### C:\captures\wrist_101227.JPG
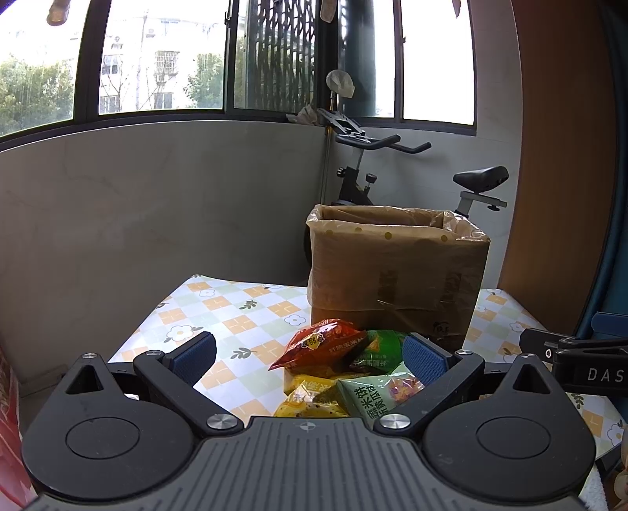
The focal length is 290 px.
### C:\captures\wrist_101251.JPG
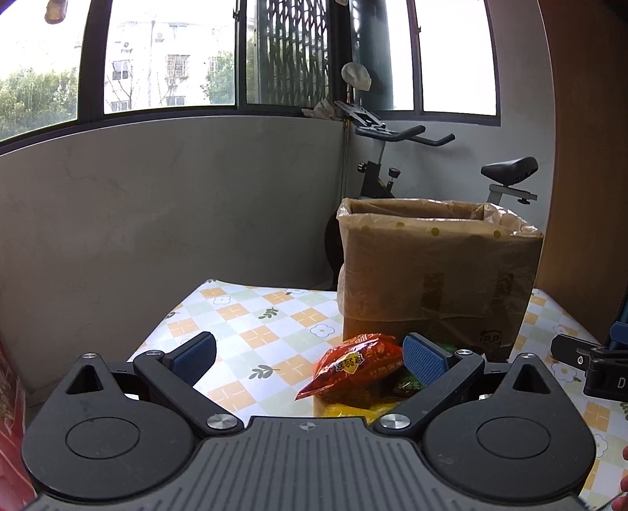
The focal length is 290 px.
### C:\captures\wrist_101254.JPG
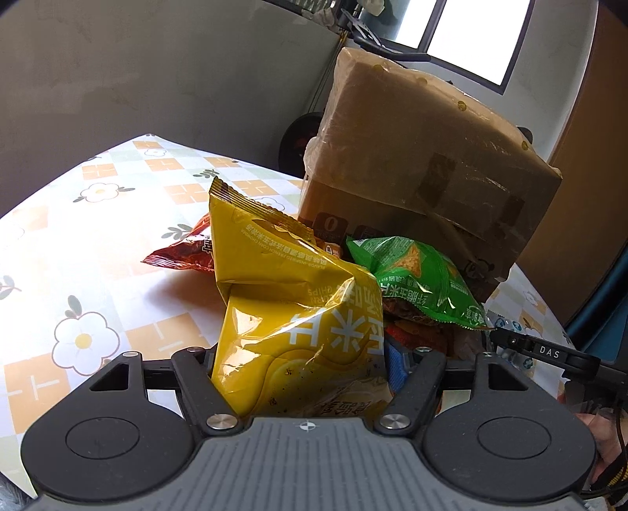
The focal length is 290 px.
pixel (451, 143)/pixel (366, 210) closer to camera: pixel (451, 143)
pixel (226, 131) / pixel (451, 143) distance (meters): 1.179
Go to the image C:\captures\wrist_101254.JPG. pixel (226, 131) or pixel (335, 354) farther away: pixel (226, 131)
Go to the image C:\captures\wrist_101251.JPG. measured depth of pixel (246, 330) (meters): 0.510
